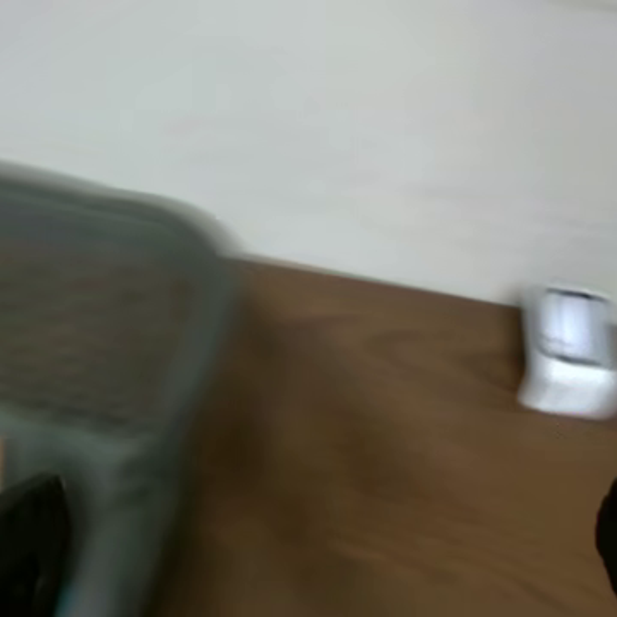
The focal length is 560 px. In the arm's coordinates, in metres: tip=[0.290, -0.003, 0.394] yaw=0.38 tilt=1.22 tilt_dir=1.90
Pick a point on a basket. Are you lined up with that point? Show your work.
Basket: at (2, 292)
Where the gripper would land, going straight down: below the picture
Error right in the picture: about -0.207 m
Error up in the picture: about 0.242 m
Picture right, in the arm's axes = (cos(yaw), sin(yaw)) = (cos(0.38), sin(0.38)) = (0.929, 0.371)
Picture up, in the arm's axes = (-sin(yaw), cos(yaw)) = (-0.371, 0.929)
Move = error right * picture right + error up * picture up = -0.207 * (0.929, 0.371) + 0.242 * (-0.371, 0.929) = (-0.282, 0.148) m
New position = tip + move = (0.290, -0.003) + (-0.282, 0.148) = (0.008, 0.145) m
Length of the move = sqrt((-0.282)^2 + 0.148^2) = 0.318 m
Lined up (within 0.02 m)? 0.318 >= 0.02, so no
